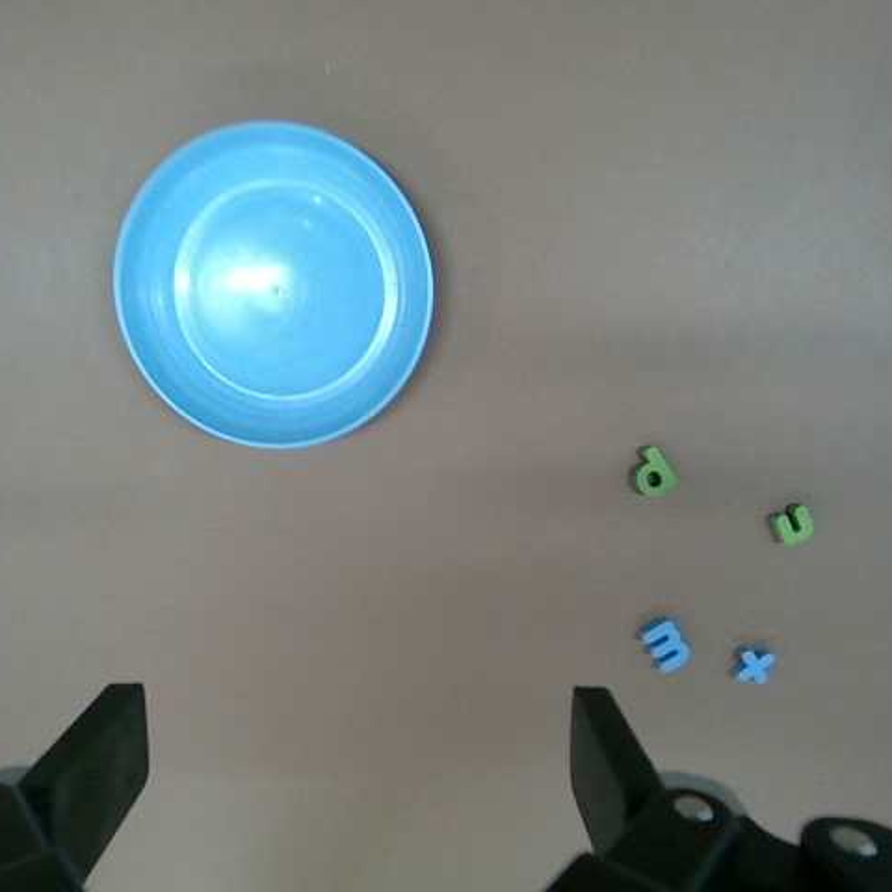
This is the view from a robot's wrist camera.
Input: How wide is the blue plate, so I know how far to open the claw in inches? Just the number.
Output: 7.8
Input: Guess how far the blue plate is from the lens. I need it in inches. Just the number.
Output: 18.3
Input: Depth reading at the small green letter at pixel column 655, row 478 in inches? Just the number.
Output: 19.8
